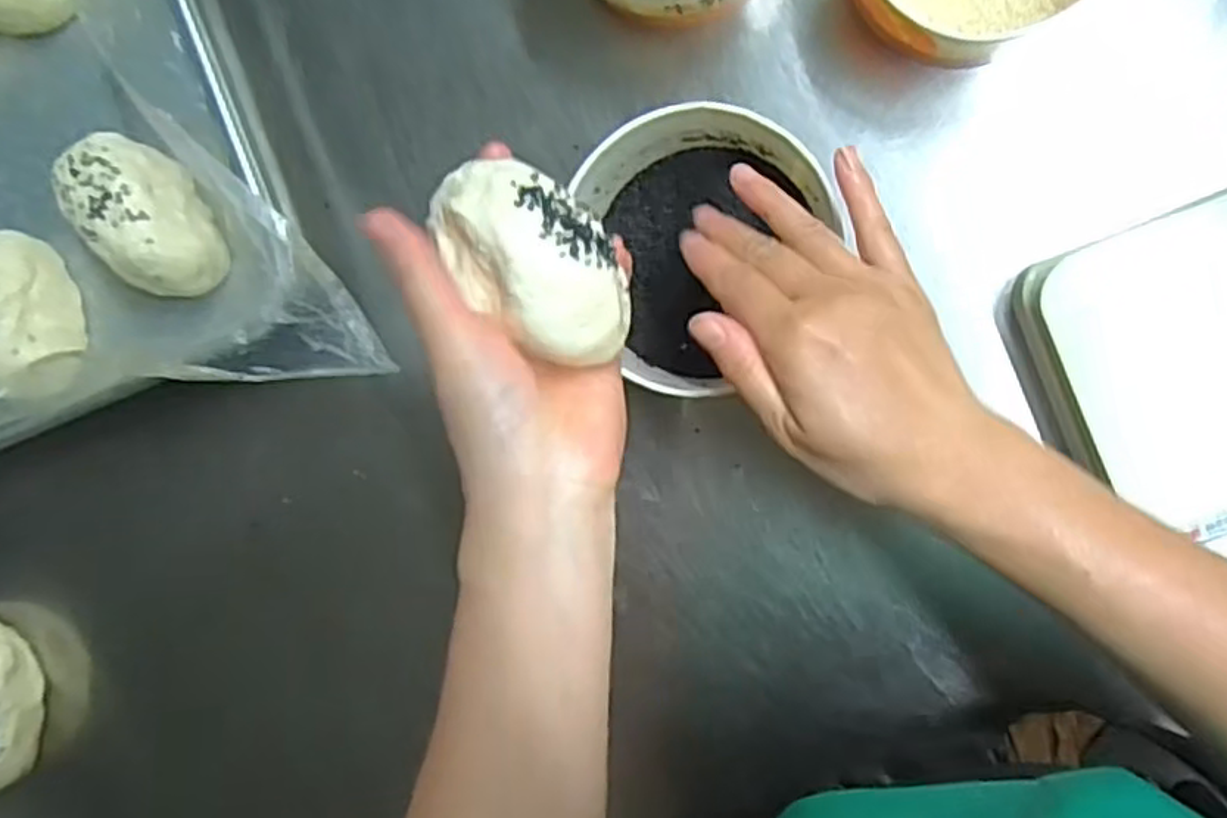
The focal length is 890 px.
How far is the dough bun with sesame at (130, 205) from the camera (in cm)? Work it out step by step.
Edges: (81, 139), (205, 295)
Real span ≈ 10.3 cm
Span in the image = √((205 − 81)² + (295 − 139)²) = 199 px
Depth = focal length × real span / span in the image = 890 × 10.3 / 199 = 46.1 cm
